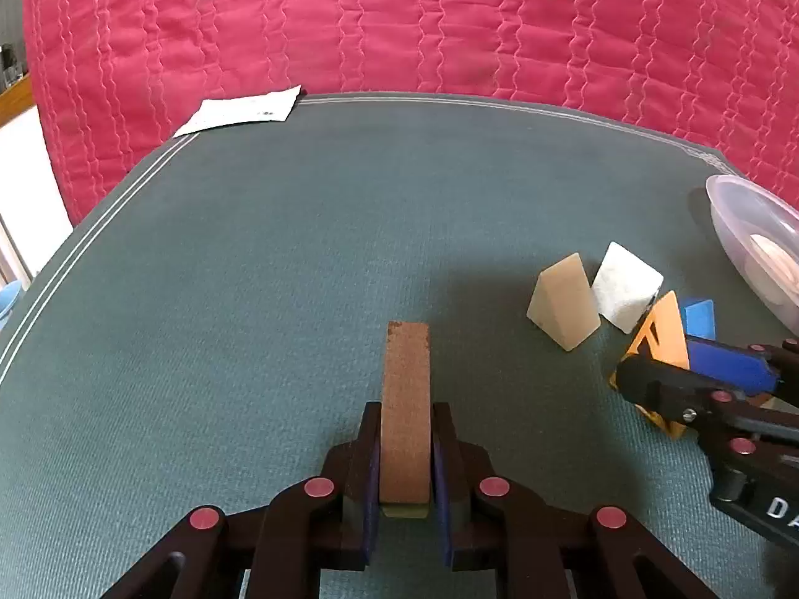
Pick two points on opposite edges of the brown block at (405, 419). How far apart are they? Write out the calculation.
Physical span ≈ 1.4 cm
Edge pixels: (381, 419), (431, 420)
Span in the image = √((431 − 381)² + (420 − 419)²) = 50 px
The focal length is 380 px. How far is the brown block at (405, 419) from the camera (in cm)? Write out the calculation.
Distance from the camera = focal length × physical span / span in the image = 380 × 1.4 / 50 = 10.6 cm
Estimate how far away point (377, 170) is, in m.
0.276
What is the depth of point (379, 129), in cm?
33.6
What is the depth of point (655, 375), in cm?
11.4
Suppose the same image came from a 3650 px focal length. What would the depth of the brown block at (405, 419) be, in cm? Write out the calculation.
Distance from the camera = focal length × physical span / span in the image = 3650 × 1.4 / 50 = 102.2 cm
